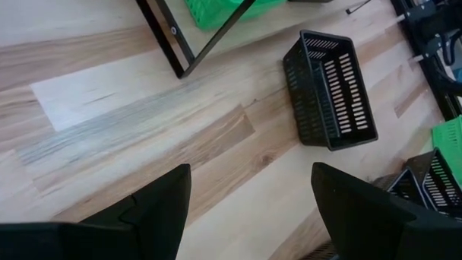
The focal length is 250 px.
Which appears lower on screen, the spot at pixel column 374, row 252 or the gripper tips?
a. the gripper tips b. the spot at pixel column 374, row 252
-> b. the spot at pixel column 374, row 252
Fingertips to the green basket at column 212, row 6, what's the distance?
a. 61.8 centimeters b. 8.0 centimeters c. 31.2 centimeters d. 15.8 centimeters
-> d. 15.8 centimeters
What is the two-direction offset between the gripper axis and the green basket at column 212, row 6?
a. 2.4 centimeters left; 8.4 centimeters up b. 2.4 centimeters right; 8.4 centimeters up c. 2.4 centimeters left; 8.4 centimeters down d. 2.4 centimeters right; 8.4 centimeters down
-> a. 2.4 centimeters left; 8.4 centimeters up
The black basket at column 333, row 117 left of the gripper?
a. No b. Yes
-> a. No
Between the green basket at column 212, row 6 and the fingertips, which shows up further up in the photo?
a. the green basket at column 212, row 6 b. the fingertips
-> a. the green basket at column 212, row 6
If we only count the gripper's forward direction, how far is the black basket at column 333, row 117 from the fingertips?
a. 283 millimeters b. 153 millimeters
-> a. 283 millimeters
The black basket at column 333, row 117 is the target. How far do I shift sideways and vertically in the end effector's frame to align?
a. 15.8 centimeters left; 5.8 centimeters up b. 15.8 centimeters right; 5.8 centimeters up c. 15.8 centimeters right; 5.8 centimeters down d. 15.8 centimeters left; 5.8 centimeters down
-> c. 15.8 centimeters right; 5.8 centimeters down
